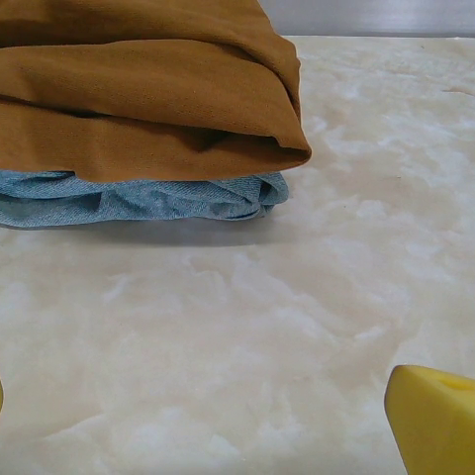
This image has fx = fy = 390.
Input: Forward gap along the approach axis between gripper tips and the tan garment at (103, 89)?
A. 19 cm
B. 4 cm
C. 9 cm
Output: C. 9 cm
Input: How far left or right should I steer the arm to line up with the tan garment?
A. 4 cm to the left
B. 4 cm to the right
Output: A. 4 cm to the left
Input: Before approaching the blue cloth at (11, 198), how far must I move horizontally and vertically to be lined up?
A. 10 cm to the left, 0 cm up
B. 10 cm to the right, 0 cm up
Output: A. 10 cm to the left, 0 cm up
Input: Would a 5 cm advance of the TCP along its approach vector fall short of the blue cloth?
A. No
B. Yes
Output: B. Yes
